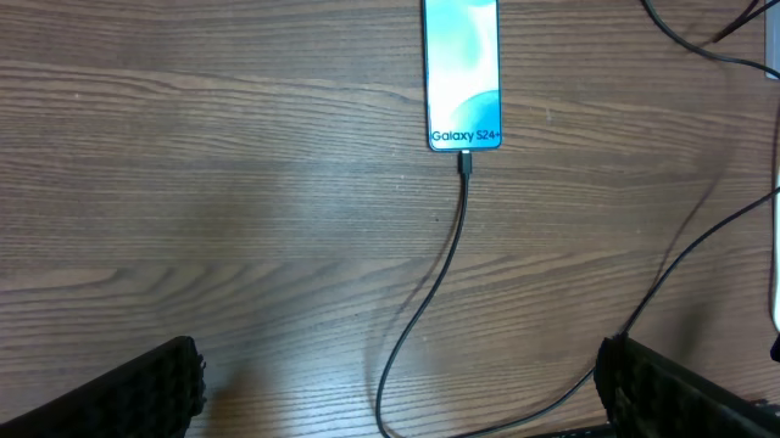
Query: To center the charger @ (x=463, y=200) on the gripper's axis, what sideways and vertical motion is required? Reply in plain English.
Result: Shift 7.1 centimeters to the right and 8.1 centimeters down.
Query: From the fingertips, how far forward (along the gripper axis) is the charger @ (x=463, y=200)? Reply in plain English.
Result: That'd be 28.6 centimeters.
